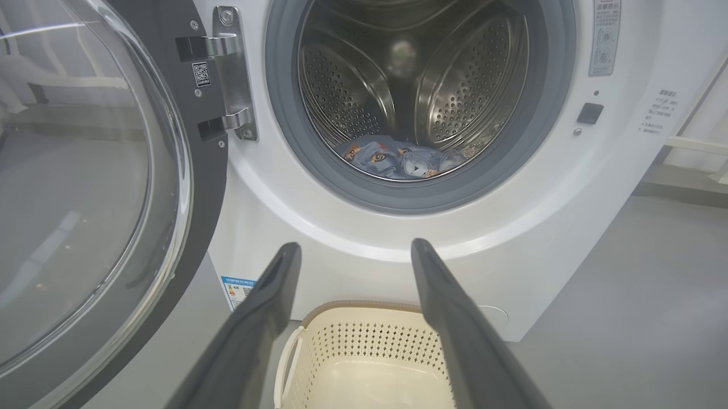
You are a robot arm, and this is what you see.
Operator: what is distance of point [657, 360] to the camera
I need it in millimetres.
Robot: Around 513 millimetres
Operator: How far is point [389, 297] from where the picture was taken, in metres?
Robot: Around 0.467 metres
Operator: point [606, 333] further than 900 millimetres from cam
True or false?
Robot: False
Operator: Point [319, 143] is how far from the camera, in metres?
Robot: Around 0.370 metres
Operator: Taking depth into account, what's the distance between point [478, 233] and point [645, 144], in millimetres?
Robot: Around 213 millimetres
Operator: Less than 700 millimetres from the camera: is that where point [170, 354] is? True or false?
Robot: True
